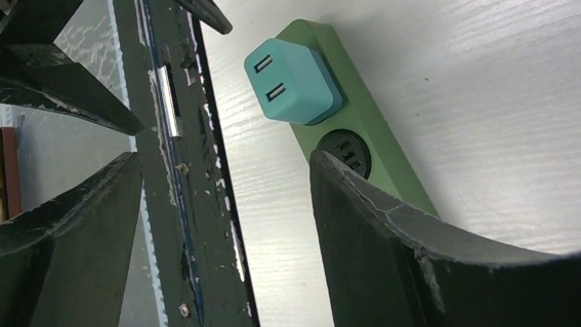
In terms of the image's left and right, which way does the plug at (291, 79) go to reach the strip at (382, 161)?

right

The direction from the strip at (382, 161) to the plug at (291, 79) in the image: down or up?

up

